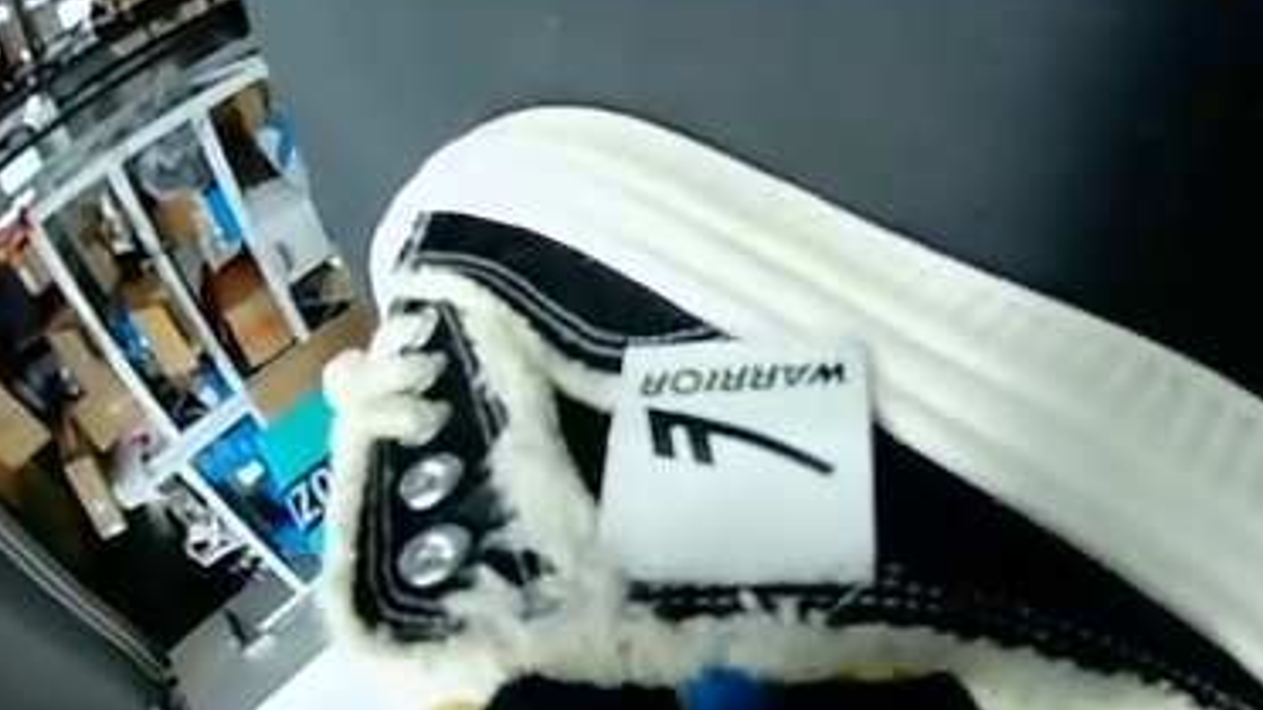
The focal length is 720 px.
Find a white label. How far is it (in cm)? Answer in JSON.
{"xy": [738, 443], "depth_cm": 9.6}
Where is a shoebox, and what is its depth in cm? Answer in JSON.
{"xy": [242, 297], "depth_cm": 236.9}
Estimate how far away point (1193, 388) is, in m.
0.09
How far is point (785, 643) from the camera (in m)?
0.08
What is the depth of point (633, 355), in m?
0.11
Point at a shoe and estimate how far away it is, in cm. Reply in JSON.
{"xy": [1118, 545], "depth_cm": 8.0}
